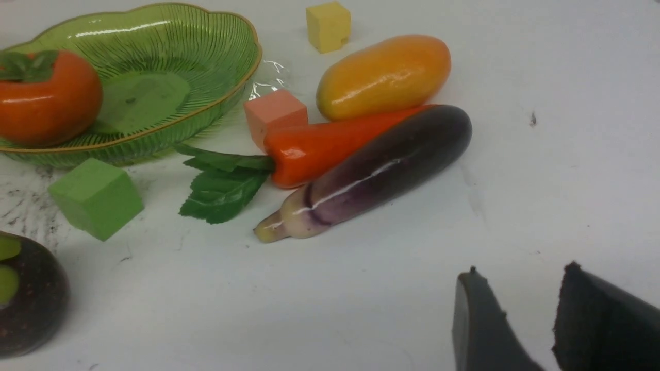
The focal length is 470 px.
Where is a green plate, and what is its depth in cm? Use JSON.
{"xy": [172, 52], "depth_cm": 48.3}
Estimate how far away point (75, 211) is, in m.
0.292
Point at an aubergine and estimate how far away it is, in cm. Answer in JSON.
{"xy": [409, 153], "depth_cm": 29.8}
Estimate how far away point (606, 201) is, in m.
0.302
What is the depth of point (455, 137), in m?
0.315
